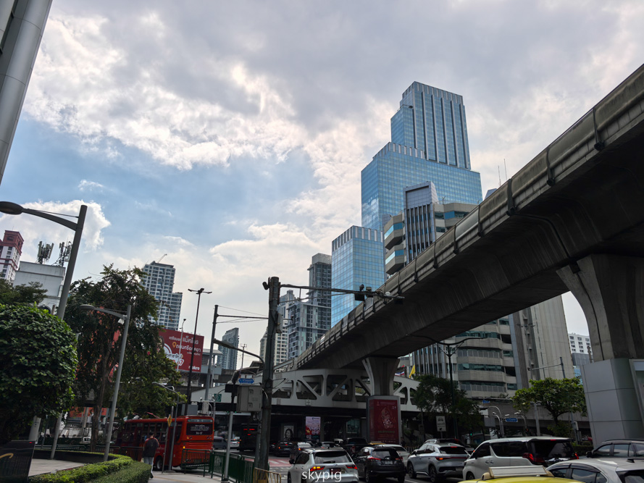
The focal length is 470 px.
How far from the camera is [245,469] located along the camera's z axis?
16.2 metres

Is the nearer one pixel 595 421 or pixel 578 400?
pixel 595 421

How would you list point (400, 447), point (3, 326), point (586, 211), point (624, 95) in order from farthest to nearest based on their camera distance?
point (400, 447), point (586, 211), point (624, 95), point (3, 326)

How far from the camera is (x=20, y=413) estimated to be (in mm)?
12477

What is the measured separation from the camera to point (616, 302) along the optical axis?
761 inches

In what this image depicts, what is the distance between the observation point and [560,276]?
836 inches

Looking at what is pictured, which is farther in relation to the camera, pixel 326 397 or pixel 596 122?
pixel 326 397

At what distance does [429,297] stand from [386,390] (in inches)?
729

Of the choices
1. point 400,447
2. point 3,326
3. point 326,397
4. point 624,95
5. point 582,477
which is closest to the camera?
point 582,477

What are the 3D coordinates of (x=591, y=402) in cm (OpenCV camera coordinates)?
(1113, 664, 1955)

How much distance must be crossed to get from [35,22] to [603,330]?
24.1 m

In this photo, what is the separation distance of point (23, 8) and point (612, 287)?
2425 cm

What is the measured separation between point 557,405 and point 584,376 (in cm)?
2036

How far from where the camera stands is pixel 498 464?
17016 millimetres

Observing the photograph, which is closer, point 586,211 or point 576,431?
point 586,211

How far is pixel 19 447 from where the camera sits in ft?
39.0

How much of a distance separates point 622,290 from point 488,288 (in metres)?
6.79

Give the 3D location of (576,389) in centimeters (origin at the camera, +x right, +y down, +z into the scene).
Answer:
(2073, 1207, 3847)

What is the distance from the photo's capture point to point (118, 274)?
34.7m

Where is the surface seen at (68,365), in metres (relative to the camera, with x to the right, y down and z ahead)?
(-7.17, 3.50, 13.38)

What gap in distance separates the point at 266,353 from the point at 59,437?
5170cm

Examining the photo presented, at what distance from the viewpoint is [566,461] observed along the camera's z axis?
34.7ft

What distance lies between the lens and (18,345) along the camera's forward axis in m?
12.2
